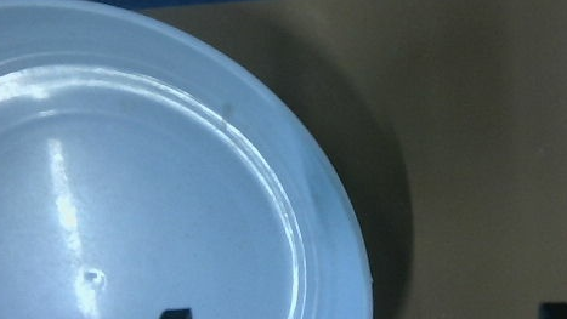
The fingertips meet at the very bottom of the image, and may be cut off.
The blue plate at (113, 212): left or right of the hand? Left.
How far ahead along the tool axis is the blue plate at (113, 212) from the TCP? 41 millimetres.
